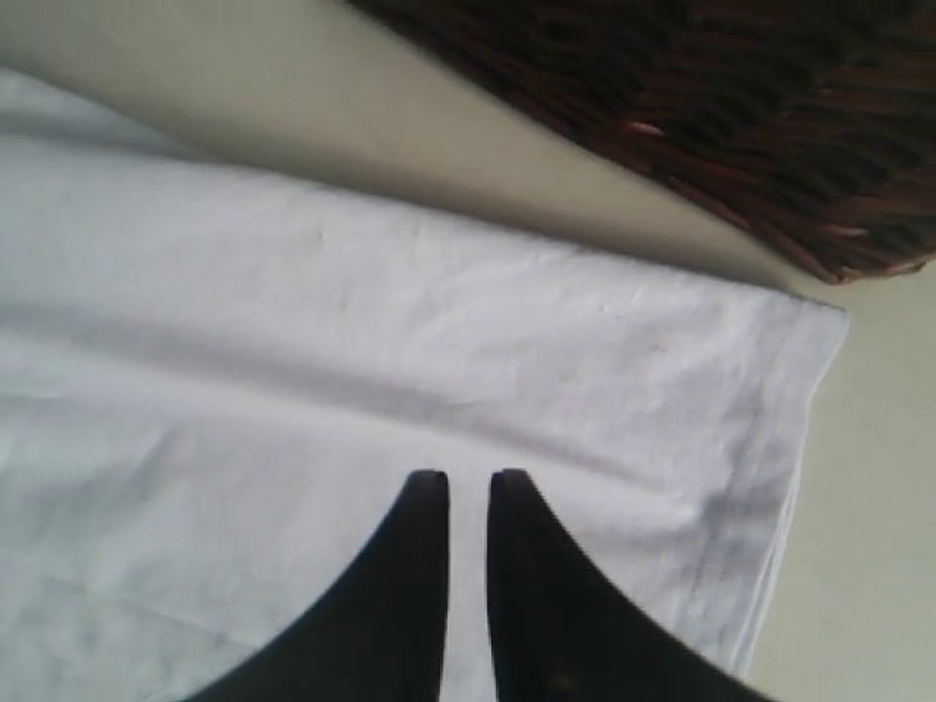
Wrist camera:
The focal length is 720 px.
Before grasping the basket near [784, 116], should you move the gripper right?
Yes.
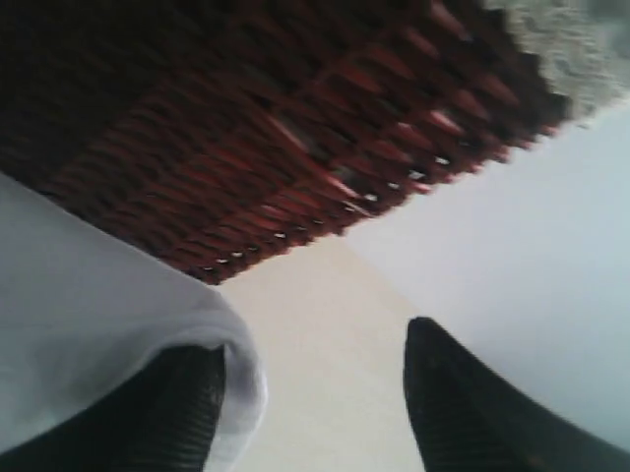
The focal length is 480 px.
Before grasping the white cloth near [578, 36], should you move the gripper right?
Yes.
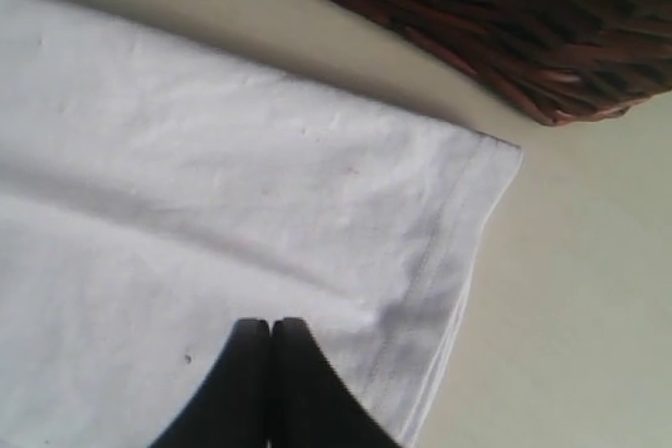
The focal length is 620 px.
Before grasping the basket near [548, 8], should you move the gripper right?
Yes.
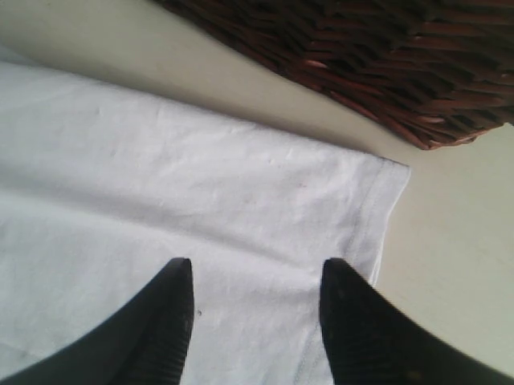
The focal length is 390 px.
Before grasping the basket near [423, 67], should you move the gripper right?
Yes.
